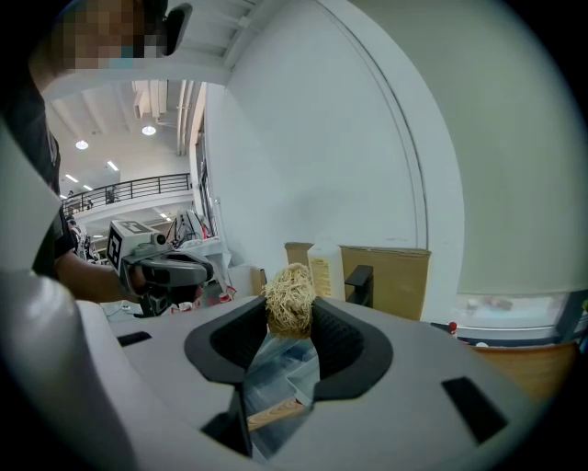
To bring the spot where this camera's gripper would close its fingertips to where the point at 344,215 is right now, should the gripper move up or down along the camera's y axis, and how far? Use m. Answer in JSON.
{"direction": "up", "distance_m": 0.103}

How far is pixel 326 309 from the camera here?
3.16 inches

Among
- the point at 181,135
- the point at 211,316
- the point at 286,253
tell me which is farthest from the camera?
the point at 181,135

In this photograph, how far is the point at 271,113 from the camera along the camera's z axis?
0.634 metres

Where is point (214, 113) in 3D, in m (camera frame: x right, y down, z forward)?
(-1.104, -1.649, 1.461)

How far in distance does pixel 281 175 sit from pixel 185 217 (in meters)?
1.330

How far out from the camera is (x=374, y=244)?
1.317 ft

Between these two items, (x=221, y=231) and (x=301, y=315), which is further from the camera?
(x=221, y=231)

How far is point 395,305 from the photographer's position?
32.9 cm

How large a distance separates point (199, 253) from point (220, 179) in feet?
3.080

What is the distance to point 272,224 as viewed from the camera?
2.682 ft

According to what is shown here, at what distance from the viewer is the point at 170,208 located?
16.817ft

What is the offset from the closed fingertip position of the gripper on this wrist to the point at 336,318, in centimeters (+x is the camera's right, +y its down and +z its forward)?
(3.3, -0.1, -3.6)

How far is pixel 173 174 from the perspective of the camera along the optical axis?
5173mm

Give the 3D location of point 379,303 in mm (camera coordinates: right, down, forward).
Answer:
(277, 232, 366)

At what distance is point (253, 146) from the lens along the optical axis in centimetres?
83.3

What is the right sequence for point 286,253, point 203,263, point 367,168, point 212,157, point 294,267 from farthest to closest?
1. point 212,157
2. point 286,253
3. point 367,168
4. point 203,263
5. point 294,267

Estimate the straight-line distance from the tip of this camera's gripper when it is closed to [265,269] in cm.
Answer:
95.1

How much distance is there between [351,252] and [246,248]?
100.9cm

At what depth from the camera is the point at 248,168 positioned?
931mm

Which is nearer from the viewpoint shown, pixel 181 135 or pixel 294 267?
pixel 294 267

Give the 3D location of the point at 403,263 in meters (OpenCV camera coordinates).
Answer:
(0.299, 0.090, 0.308)

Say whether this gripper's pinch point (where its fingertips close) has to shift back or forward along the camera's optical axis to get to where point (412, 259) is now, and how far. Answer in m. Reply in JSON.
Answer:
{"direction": "forward", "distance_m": 0.182}

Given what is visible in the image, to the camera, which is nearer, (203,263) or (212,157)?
(203,263)

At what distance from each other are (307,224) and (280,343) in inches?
18.63

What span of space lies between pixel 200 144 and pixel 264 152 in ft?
19.785

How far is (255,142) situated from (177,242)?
124.0 cm
